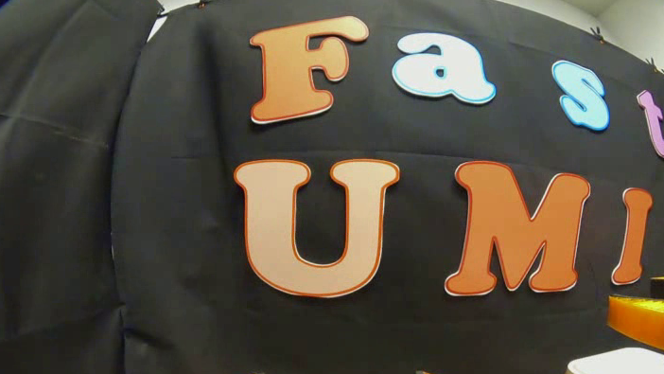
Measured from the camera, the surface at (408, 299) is 519mm away.
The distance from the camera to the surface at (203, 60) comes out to 634mm.
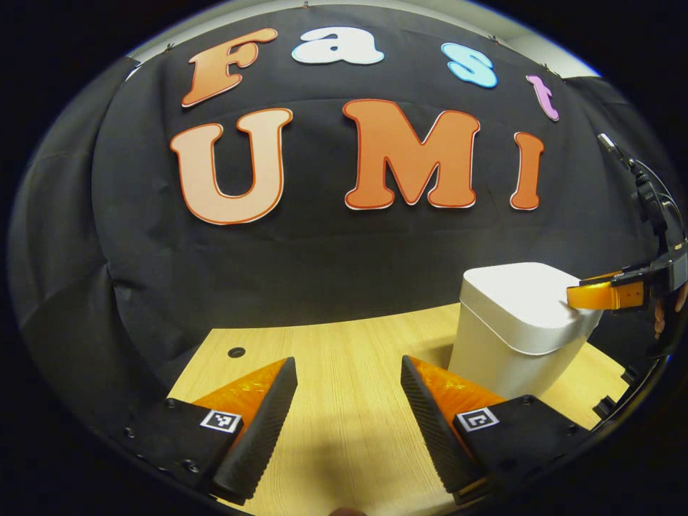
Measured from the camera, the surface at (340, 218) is 535mm away.
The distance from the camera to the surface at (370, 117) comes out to 431mm.
